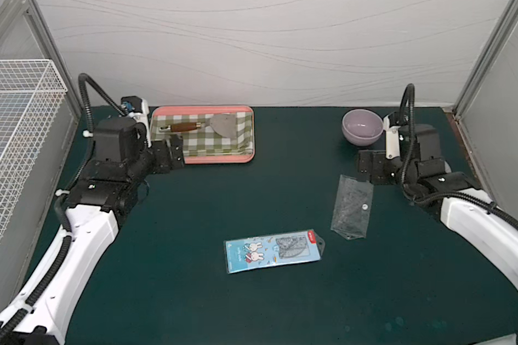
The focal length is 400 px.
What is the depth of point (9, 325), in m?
0.414
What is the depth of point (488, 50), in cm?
109.4
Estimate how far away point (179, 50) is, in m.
1.091
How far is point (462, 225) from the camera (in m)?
0.581
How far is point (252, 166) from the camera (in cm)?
111.0
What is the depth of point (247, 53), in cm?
112.6
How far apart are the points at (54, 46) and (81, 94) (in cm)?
58.9
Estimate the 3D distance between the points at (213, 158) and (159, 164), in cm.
38.3
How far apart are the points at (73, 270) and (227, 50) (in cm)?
77.5
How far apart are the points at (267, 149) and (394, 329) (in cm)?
54.0
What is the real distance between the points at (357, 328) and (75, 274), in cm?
60.4
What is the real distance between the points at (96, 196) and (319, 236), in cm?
56.9
